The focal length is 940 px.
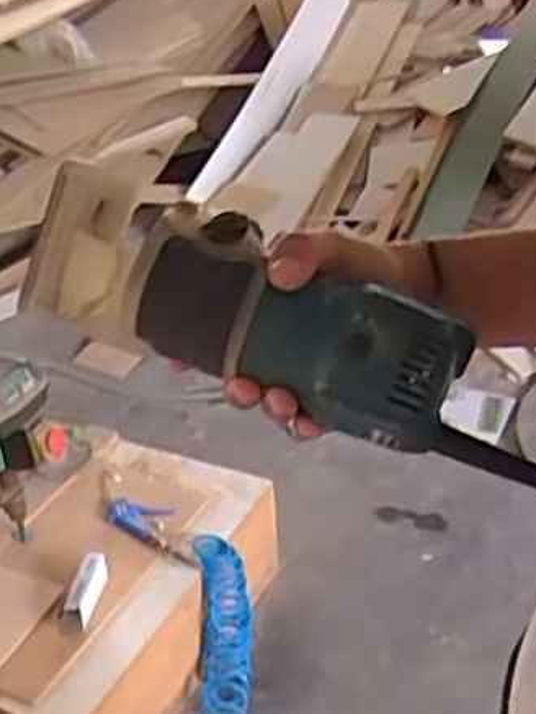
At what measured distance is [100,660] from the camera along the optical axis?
146.6 centimetres

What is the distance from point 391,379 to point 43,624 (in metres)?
1.19

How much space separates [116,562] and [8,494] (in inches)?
9.03

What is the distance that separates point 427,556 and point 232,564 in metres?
0.53

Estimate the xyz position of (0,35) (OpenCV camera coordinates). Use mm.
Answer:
(-727, -871, 2661)

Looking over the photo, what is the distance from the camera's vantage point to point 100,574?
1542mm

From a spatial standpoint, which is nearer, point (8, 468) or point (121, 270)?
point (121, 270)

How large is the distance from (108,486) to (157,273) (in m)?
1.41

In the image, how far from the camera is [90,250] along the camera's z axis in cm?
47.9

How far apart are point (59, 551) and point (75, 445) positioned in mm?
244

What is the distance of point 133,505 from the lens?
1762 millimetres

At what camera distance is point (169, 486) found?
72.70 inches

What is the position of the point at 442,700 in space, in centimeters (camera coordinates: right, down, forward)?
(32.5, 64.0, 171.3)

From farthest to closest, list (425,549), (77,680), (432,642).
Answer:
(425,549) → (432,642) → (77,680)

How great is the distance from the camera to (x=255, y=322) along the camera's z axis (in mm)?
471

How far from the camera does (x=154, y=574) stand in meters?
1.62

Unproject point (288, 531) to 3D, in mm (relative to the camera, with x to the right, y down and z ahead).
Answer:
(44, 373, 1991)

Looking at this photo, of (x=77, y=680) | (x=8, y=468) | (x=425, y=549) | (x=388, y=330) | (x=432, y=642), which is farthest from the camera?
(x=425, y=549)

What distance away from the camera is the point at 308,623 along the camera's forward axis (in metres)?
1.83

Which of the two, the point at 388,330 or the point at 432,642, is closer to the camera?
the point at 388,330

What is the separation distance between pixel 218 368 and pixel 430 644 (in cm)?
148.3

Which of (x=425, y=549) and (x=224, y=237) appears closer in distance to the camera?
(x=224, y=237)

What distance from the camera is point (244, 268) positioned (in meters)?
0.47
